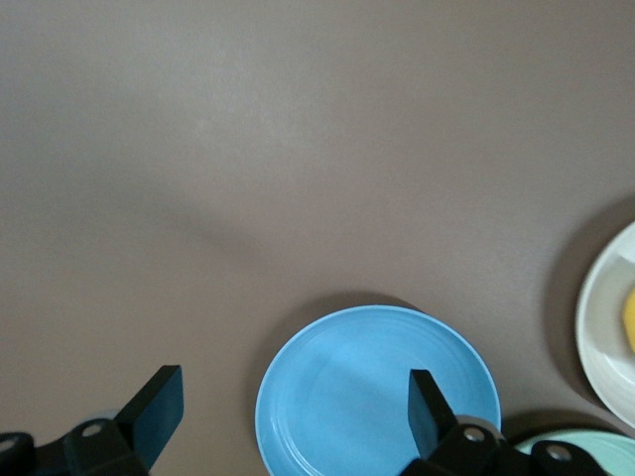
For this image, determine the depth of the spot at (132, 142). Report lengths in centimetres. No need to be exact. 32 cm
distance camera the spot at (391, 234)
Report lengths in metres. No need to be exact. 0.32 m
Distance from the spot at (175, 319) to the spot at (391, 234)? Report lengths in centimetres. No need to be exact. 20 cm
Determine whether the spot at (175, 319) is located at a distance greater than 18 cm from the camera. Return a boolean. true
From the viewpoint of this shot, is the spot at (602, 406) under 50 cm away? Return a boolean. true
